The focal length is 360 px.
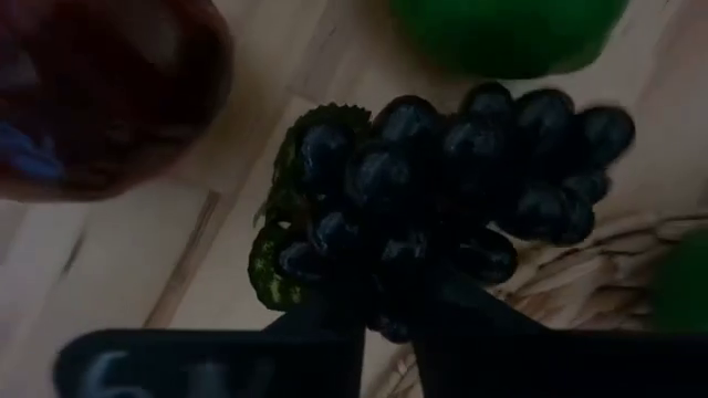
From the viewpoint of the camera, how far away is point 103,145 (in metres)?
0.086

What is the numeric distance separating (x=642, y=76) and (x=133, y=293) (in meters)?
0.242

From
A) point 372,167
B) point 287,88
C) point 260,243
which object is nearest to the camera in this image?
point 372,167

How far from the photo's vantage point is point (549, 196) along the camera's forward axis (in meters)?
0.087

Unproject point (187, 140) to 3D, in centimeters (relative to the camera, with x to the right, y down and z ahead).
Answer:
(-4.8, -1.7, 10.2)

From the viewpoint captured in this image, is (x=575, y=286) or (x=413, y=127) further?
(x=575, y=286)

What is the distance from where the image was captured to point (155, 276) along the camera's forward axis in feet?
0.488

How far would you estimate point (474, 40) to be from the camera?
0.106 metres

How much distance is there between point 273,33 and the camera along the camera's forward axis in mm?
143

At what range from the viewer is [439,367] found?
0.073m

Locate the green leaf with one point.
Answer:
(271, 249)

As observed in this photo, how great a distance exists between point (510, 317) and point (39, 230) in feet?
0.572

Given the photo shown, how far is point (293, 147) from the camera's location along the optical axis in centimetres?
9.3

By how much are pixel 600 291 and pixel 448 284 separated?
117mm

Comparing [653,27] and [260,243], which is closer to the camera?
[260,243]

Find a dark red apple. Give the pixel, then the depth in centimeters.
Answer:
[100,90], 8.1 centimeters

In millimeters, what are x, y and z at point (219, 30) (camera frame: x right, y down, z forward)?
(-39, -50, 103)

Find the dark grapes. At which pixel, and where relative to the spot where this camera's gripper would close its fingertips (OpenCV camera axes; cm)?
(444,189), offset (1.2, -2.2, -1.9)

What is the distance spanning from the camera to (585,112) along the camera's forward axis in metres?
0.092

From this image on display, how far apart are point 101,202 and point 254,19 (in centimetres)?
9.6
